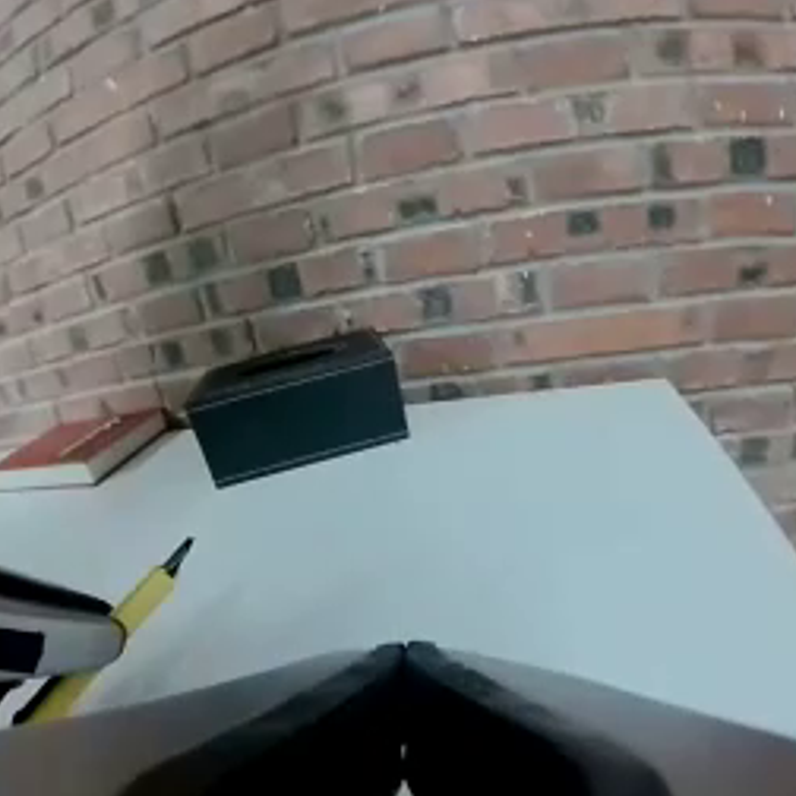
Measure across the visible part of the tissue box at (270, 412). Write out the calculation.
Actual span ≈ 19.7 cm
Edges: (195, 433), (397, 379)
Span in pixels = √((397 − 195)² + (433 − 379)²) = 209 px
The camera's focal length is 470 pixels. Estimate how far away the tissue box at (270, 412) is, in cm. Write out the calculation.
Distance = focal length × actual span / span in pixels = 470 × 19.7 / 209 = 44.3 cm
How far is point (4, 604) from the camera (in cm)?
15.5
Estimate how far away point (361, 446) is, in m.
0.464
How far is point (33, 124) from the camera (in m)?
0.505
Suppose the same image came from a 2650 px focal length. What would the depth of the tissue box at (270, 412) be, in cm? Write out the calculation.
Distance = focal length × actual span / span in pixels = 2650 × 19.7 / 209 = 249.8 cm
